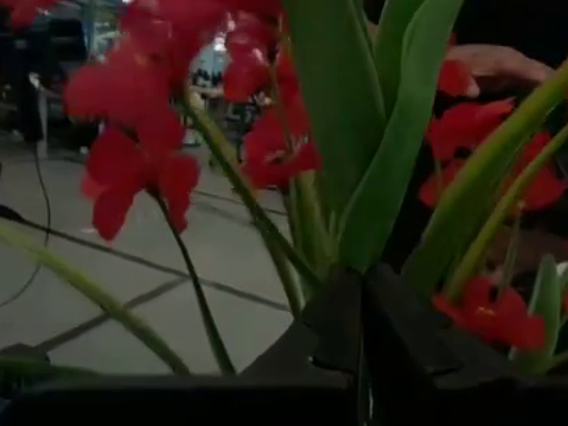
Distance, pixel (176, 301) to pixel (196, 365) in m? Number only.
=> 0.55
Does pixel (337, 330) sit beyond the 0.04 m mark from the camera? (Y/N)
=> Y
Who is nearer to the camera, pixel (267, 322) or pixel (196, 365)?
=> pixel (196, 365)
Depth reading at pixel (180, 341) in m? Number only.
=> 2.00
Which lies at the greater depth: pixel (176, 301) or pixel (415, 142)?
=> pixel (176, 301)
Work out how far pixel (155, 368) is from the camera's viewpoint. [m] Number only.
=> 1.82
